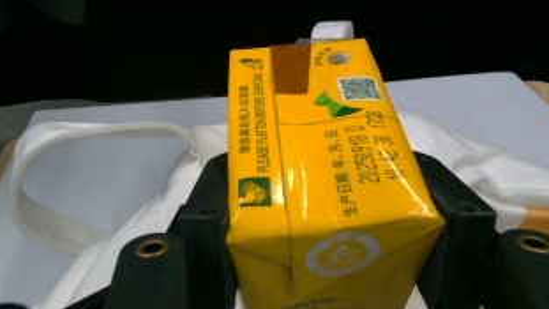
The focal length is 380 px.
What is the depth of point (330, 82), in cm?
8.6
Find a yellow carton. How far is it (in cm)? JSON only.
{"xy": [338, 221], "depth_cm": 6.3}
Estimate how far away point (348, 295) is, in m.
0.079
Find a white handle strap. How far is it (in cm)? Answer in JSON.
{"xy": [62, 232], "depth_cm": 21.9}
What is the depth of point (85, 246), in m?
0.224
